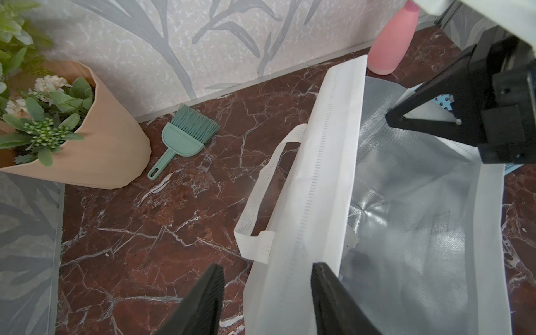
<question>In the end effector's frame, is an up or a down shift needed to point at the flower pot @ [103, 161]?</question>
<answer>down</answer>
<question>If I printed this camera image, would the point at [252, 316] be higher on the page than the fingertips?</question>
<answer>no</answer>
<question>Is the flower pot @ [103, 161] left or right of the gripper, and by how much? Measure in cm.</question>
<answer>29.5 left</answer>
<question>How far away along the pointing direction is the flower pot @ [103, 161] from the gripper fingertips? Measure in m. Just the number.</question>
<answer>0.244</answer>
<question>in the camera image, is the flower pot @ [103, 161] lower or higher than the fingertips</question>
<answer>higher</answer>
